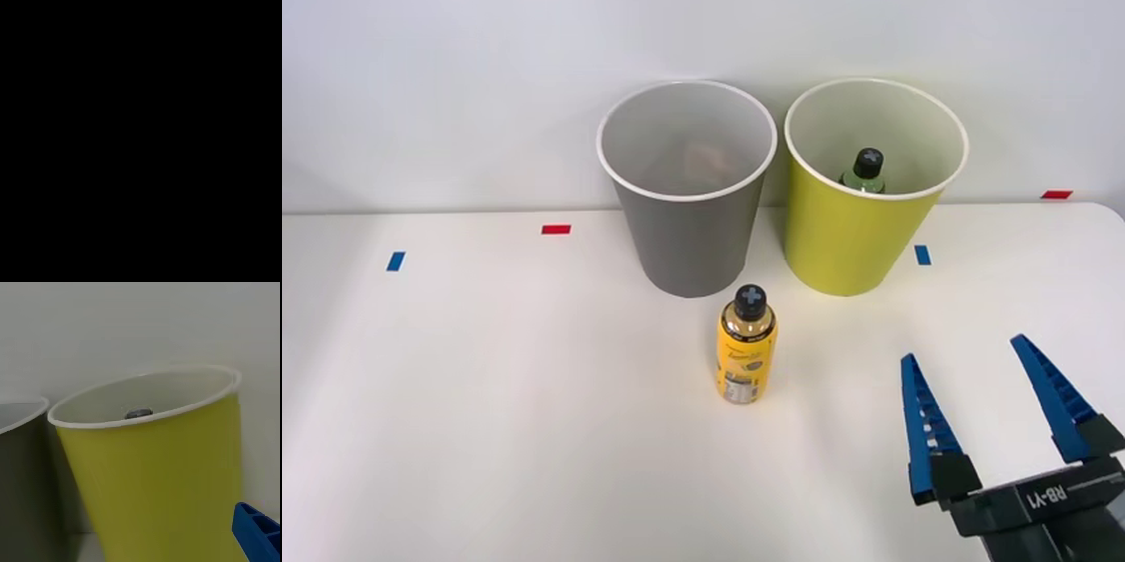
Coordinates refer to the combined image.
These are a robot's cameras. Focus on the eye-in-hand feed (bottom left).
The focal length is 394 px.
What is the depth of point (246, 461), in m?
0.519
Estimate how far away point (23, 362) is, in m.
0.542
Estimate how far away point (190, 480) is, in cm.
35.0
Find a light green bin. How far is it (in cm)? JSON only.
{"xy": [161, 494], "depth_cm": 35.4}
